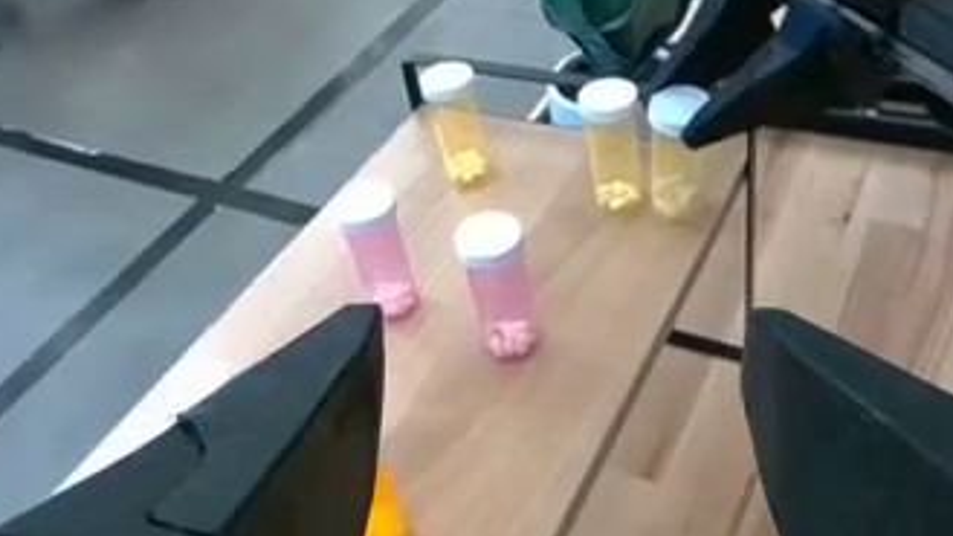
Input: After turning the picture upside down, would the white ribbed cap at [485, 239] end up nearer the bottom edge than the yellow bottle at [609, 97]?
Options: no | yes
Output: no
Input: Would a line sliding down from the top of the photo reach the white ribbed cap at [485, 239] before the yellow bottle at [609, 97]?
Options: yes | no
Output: no
